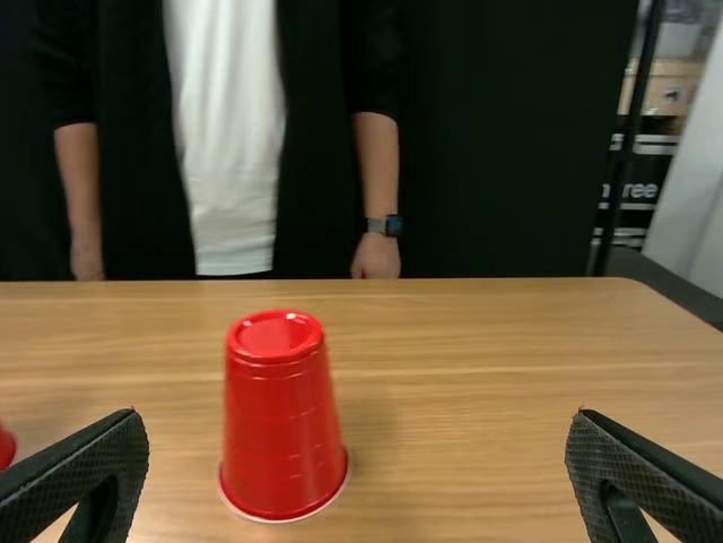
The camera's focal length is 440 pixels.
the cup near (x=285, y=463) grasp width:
0.073 meters.
